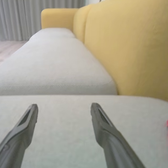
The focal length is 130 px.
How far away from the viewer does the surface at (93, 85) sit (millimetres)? Maybe 526 mm.
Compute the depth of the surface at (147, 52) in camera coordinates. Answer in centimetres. The camera is 47.4 cm from the surface at (147, 52).
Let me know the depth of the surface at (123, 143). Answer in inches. The camera is 2.8 in from the surface at (123, 143).
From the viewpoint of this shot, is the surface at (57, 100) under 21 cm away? No
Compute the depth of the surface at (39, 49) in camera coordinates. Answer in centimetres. Looks like 82.9 cm.
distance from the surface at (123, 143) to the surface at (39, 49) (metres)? Straight line: 0.853 m.
